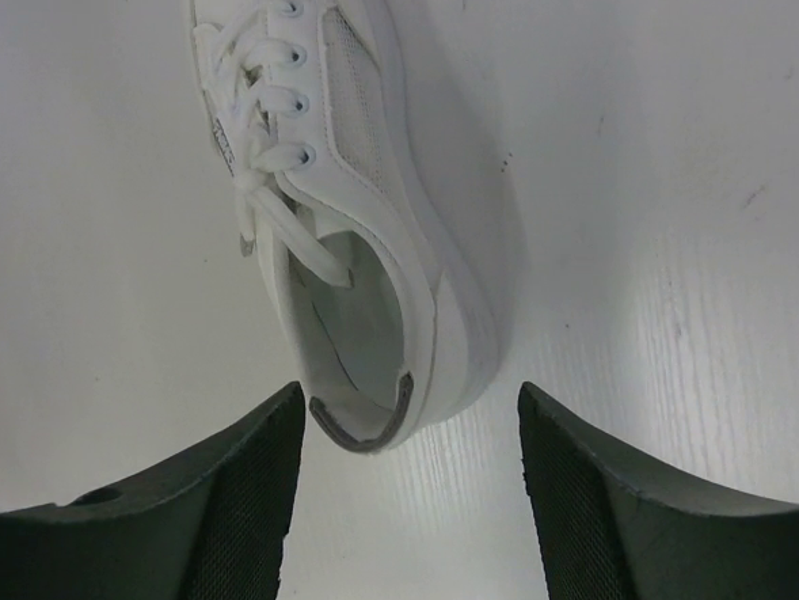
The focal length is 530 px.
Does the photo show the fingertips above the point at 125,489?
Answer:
yes
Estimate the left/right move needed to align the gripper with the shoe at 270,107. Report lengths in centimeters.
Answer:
left 4.7 cm
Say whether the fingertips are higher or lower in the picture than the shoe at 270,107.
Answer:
lower
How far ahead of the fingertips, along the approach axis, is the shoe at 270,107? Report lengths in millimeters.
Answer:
91 mm
